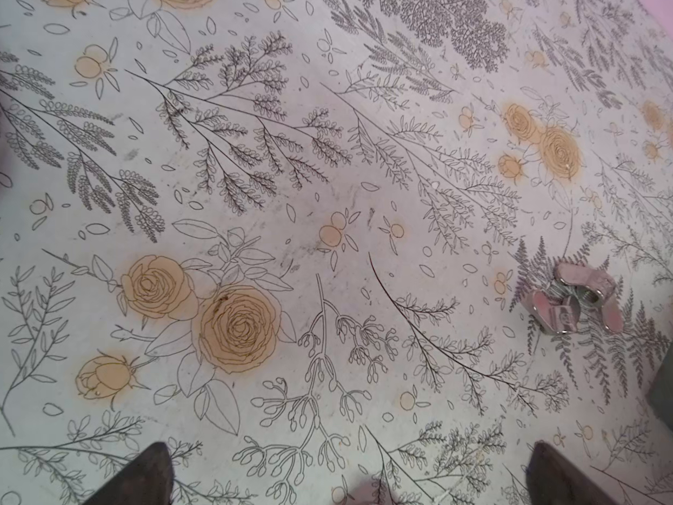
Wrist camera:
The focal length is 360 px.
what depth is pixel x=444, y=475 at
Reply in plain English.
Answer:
The range from the camera to pixel x=444, y=475 is 194 mm.
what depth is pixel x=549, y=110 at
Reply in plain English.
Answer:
The range from the camera to pixel x=549, y=110 is 284 mm.
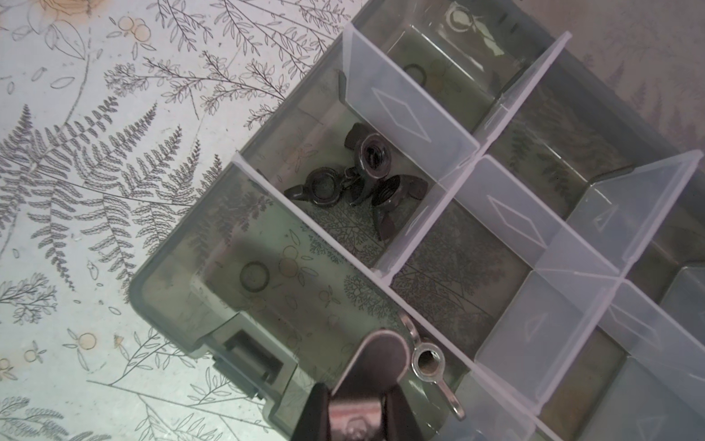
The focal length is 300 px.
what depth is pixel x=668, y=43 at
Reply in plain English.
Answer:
The range from the camera to pixel x=668, y=43 is 198 mm.
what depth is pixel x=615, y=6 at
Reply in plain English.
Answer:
The range from the camera to pixel x=615, y=6 is 198 mm.
